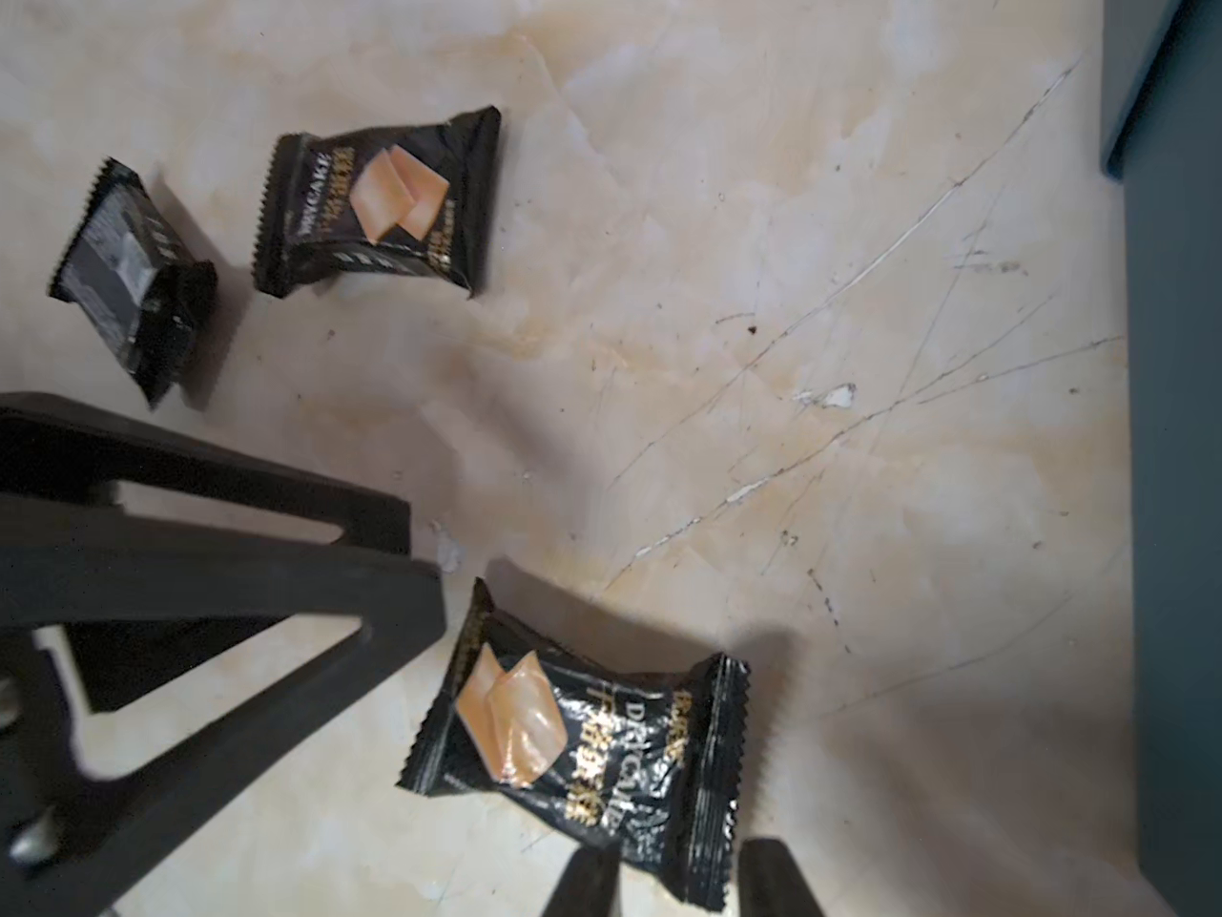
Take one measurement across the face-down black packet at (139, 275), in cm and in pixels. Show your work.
True size ≈ 4.3 cm
Edge pixels: (90, 321), (179, 239)
Apparent size = √((179 − 90)² + (321 − 239)²) = 121 px
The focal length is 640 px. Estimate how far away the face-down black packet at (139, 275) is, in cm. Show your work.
Depth = focal length × true size / apparent size = 640 × 4.3 / 121 = 22.7 cm
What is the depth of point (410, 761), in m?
0.162
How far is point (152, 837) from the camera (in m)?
0.104
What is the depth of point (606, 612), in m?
0.171
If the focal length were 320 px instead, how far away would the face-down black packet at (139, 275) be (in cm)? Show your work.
Depth = focal length × true size / apparent size = 320 × 4.3 / 121 = 11.4 cm
